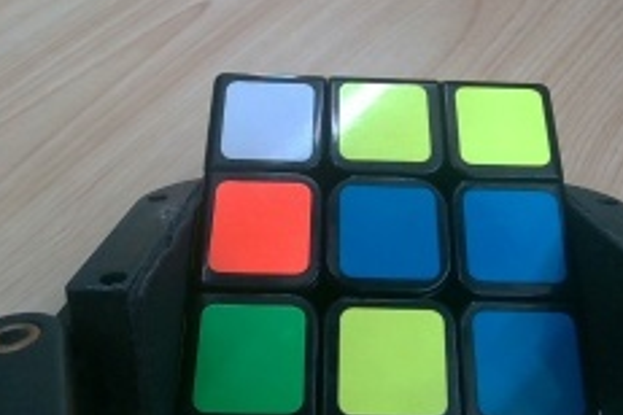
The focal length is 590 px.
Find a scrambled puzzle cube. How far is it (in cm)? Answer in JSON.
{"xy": [387, 251], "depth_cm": 9.0}
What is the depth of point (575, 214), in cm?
9.0
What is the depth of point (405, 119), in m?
0.099
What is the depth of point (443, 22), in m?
0.200
